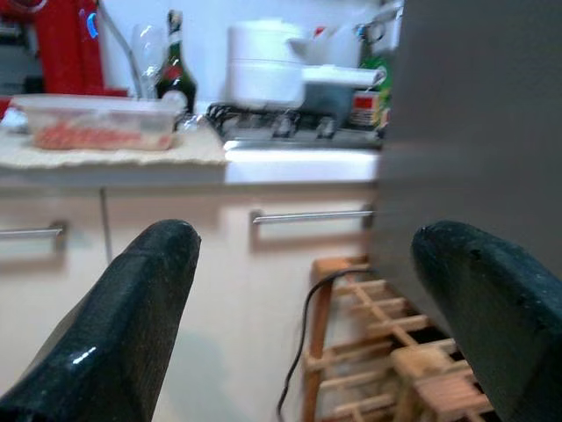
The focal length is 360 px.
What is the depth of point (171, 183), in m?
0.448
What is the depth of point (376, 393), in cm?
56.6
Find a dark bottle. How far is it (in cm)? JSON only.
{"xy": [176, 65], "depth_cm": 82.8}
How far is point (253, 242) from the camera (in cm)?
52.8
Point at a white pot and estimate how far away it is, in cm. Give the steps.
Pixel: (262, 74)
Edge pixels: (302, 31), (302, 102)
Apparent size = 102 - 31 = 71 px
True size ≈ 15.0 cm
Distance from the camera = focal length × true size / apparent size = 360 × 15.0 / 71 = 76.1 cm
